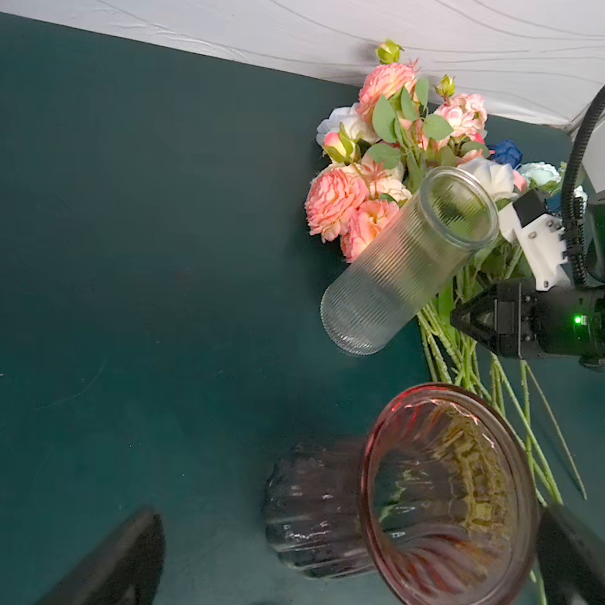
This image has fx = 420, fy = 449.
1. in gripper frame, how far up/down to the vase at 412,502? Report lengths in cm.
down 10.9 centimetres
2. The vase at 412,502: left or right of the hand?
right
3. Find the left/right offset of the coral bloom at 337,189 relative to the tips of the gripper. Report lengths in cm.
left 1.2 centimetres
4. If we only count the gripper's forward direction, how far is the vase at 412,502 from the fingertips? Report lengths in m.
0.095 metres
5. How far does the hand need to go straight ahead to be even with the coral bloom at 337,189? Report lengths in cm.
36.9 centimetres
